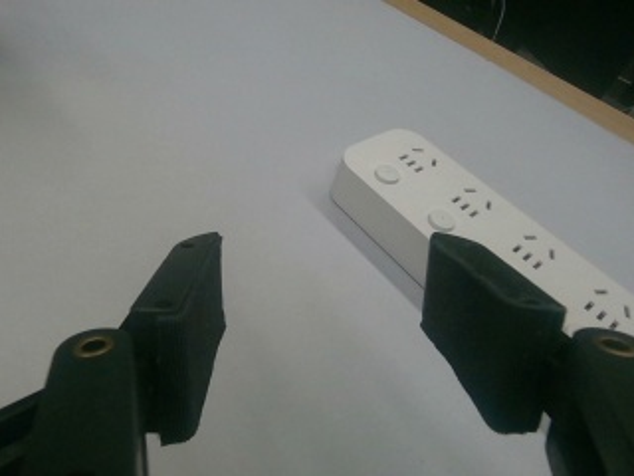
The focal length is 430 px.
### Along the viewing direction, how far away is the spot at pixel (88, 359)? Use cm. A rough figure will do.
It's 6 cm away.

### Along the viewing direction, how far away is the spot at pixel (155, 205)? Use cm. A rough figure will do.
It's 24 cm away.

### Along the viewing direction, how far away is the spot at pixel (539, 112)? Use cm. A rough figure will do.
It's 41 cm away.

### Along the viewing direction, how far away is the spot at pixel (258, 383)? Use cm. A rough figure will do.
It's 19 cm away.

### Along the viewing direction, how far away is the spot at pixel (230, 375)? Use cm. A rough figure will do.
It's 19 cm away.

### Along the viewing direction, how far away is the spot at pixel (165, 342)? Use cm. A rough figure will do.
It's 7 cm away.

